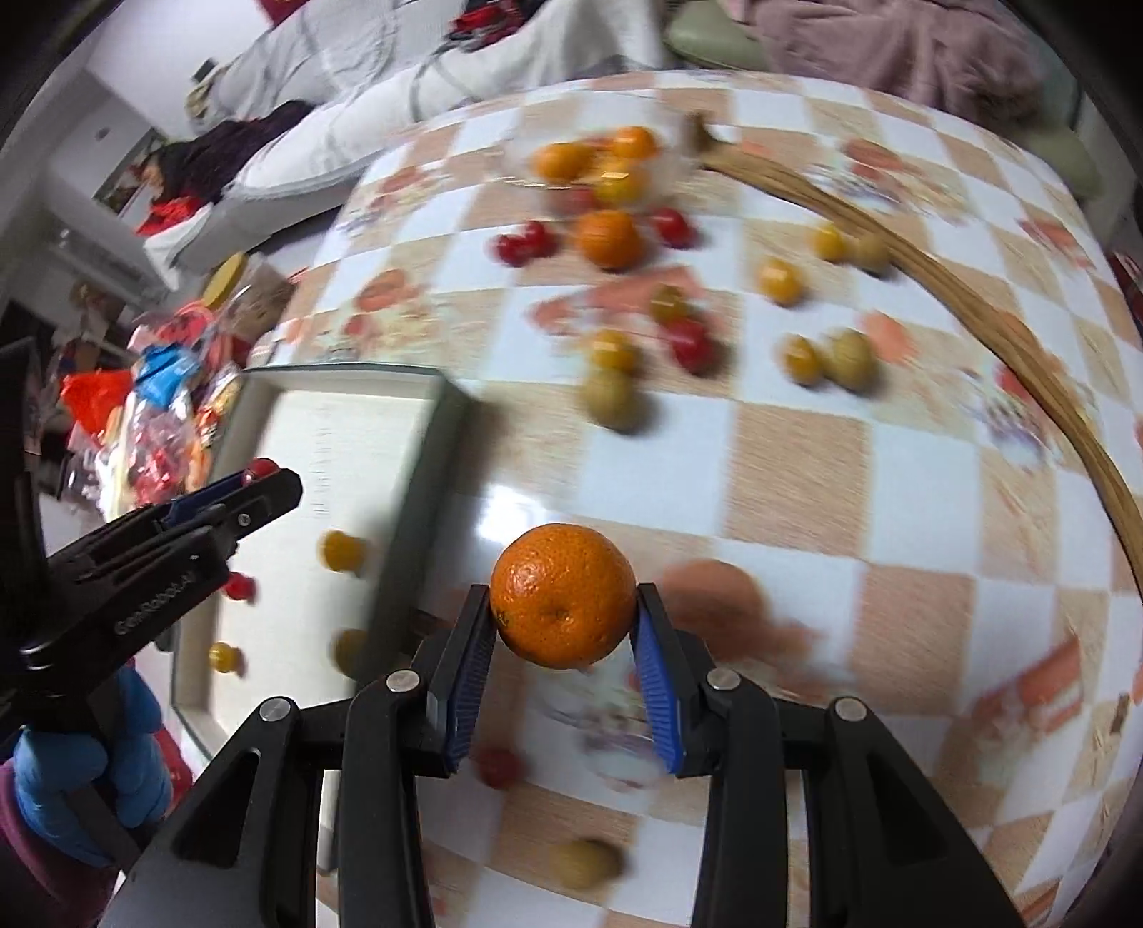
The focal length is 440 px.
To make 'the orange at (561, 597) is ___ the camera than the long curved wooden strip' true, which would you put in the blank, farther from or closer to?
Closer to
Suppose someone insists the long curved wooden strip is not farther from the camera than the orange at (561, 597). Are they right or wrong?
Wrong
